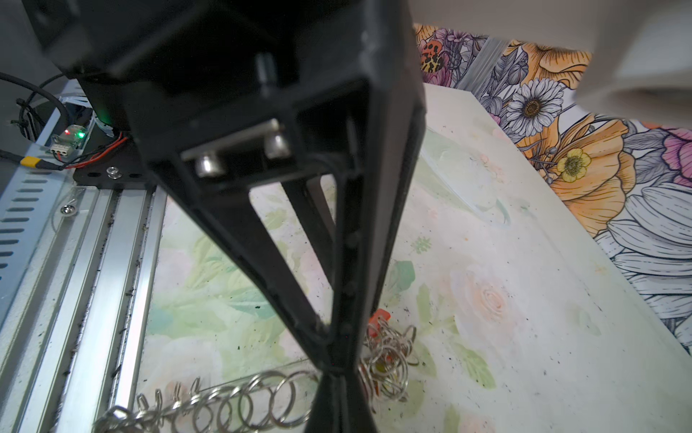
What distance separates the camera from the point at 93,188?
0.256 m

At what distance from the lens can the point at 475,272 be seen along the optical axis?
338 millimetres

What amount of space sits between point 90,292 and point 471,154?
0.614 meters

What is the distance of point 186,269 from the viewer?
23.9 centimetres

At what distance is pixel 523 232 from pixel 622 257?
9.08 inches

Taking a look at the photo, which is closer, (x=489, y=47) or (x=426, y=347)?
(x=426, y=347)

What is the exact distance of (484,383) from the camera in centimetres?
25.8

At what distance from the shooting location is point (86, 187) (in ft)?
0.834

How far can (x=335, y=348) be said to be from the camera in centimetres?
7.5

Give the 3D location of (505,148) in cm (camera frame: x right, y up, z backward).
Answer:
(39.5, 17.9, -57.2)

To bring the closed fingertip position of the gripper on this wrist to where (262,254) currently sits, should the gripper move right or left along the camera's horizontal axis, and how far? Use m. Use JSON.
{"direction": "left", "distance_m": 0.022}

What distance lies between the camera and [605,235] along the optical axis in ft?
1.582

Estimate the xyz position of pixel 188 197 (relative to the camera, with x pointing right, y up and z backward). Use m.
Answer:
(-0.038, 0.007, -0.061)

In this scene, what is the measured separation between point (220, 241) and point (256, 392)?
0.612 feet

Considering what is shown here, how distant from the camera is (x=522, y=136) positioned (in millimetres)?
619

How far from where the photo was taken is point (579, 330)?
335mm

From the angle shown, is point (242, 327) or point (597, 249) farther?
point (597, 249)

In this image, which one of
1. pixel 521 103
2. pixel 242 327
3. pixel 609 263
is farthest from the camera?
pixel 521 103

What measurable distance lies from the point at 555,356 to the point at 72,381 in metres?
0.487

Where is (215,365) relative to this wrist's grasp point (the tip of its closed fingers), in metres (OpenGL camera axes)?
(-0.103, -0.057, -0.110)

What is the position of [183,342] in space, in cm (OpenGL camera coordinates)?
(-13.3, -9.0, -20.7)

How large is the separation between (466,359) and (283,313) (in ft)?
0.896

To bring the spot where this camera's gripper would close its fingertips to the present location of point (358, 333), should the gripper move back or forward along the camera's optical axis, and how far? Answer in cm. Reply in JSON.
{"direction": "back", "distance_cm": 2.4}

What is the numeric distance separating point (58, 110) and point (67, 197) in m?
0.107

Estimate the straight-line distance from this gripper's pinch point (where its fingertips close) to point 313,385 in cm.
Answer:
14.7

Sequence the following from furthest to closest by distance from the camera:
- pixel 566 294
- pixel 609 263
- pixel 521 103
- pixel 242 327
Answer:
pixel 521 103
pixel 609 263
pixel 566 294
pixel 242 327

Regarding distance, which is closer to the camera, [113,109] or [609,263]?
[113,109]
